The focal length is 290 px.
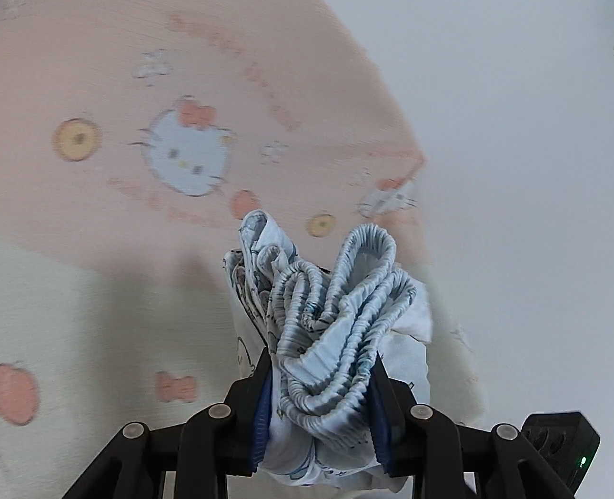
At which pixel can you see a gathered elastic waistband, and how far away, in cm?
[347,315], 10.1 cm

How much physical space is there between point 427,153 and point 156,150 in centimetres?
72.3

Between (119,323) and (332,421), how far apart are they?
11.06 inches

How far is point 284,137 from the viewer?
1.762ft

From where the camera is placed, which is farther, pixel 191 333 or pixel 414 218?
pixel 414 218

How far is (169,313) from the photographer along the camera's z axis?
33.0 centimetres

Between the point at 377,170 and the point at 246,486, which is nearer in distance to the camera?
the point at 246,486

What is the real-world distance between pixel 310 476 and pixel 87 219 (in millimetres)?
361

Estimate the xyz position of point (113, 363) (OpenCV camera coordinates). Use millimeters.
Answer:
(-196, 108, 230)

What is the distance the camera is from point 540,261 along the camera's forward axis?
556 mm

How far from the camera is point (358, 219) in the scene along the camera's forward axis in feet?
2.427

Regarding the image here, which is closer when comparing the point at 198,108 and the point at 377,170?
the point at 198,108

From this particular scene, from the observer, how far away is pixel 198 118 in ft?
1.343

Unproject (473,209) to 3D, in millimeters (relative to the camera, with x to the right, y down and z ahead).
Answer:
(439, -115, 683)

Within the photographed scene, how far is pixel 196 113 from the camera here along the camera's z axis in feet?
1.320

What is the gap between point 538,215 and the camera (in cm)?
57.1

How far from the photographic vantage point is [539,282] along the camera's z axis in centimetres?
54.6

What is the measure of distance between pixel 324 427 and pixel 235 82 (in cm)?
48.4
